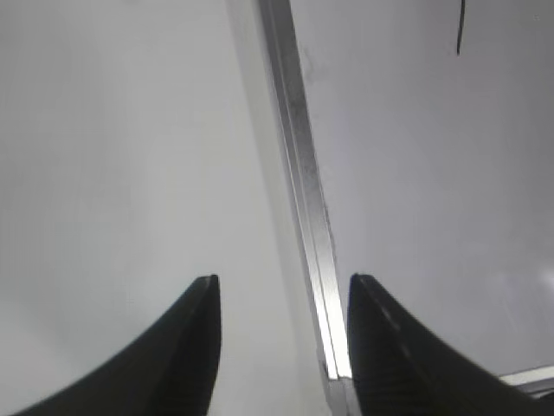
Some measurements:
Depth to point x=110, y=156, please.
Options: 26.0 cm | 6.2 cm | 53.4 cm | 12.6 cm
26.0 cm
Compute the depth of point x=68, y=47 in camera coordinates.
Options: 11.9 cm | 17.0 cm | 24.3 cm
24.3 cm
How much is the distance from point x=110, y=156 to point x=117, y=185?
1.9 cm
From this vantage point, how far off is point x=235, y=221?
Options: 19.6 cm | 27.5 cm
27.5 cm
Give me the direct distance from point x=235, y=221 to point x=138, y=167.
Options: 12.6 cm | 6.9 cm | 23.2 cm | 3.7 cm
6.9 cm
